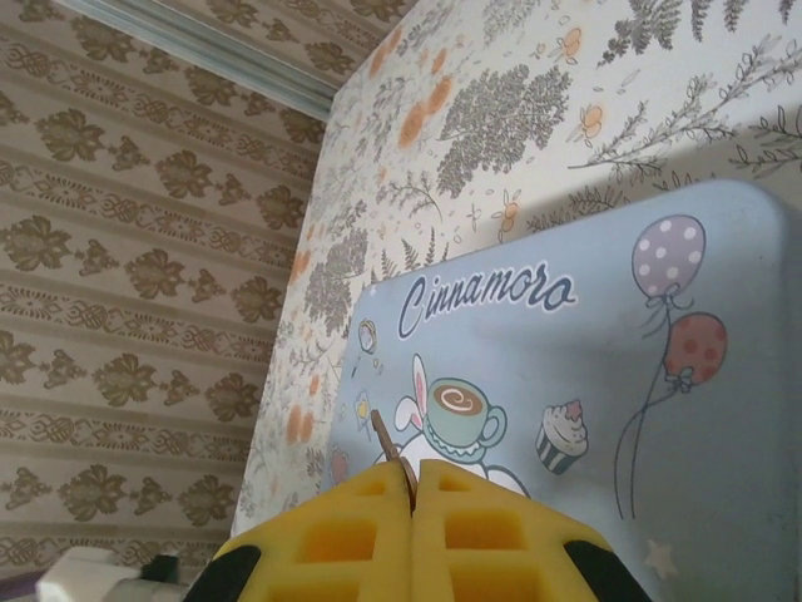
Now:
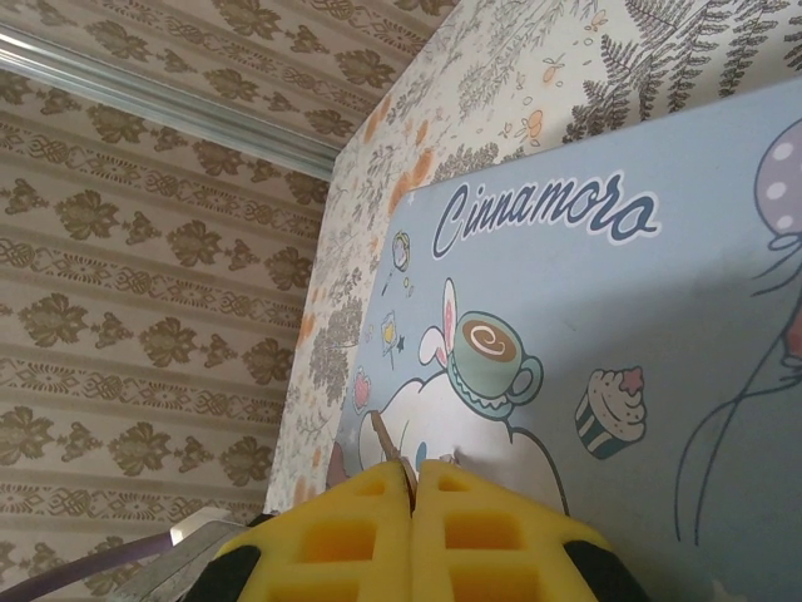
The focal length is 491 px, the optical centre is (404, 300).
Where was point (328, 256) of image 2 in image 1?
[326, 192]
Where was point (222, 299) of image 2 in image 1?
[211, 233]
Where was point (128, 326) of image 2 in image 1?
[114, 255]
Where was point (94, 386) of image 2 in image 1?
[78, 314]
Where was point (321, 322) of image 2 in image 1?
[318, 258]
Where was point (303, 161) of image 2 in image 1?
[299, 97]
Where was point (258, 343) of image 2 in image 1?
[247, 280]
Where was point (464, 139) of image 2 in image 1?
[489, 64]
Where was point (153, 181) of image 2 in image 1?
[142, 105]
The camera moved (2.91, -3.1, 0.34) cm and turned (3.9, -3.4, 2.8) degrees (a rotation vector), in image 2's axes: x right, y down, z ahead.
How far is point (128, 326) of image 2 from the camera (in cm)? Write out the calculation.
Match in image 1: (114, 255)
Lens distortion: small
Without the rotation = (114, 255) rotated by (-3.9, 3.4, -2.8) degrees = (152, 302)
Parallax in x = 152 - 128 = 24 px
Pixels from centre = 152 - 404 = -252 px
Depth = (focal length × move right - pixels from centre × move ahead) / parallax = (491 × 2.91 - (-252) × 0.34) / 24 = (1428.81 - (-85.68)) / 24 = 1514.49 / 24 = 63.1 cm
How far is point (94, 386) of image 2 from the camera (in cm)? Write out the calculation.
Match in image 1: (78, 314)
Lens distortion: small
Without the rotation = (78, 314) rotated by (-3.9, 3.4, -2.8) degrees = (119, 361)
Parallax in x = 119 - 94 = 25 px
Pixels from centre = 119 - 404 = -285 px
Depth = (focal length × move right - pixels from centre × move ahead) / parallax = (491 × 2.91 - (-285) × 0.34) / 25 = (1428.81 - (-96.9)) / 25 = 1525.71 / 25 = 61.0 cm
